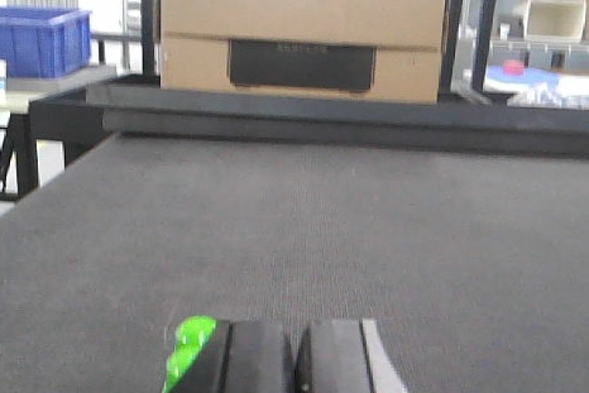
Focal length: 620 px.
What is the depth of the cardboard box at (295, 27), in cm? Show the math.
Real span ≈ 45.5 cm
Edge pixels: (160, 20), (443, 35)
Span in the image = √((443 - 160)² + (35 - 20)²) = 283 px
Distance from the camera = focal length · real span / span in the image = 620 · 45.5 / 283 = 99.7 cm
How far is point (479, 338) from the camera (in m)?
0.461
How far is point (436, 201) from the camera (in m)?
0.768
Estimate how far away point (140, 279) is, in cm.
52.9
